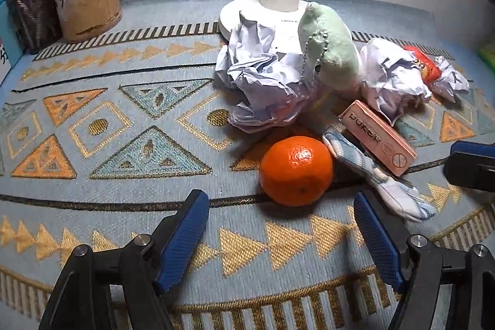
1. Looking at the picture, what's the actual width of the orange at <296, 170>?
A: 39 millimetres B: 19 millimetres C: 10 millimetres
A
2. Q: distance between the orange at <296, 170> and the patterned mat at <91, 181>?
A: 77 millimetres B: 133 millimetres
B
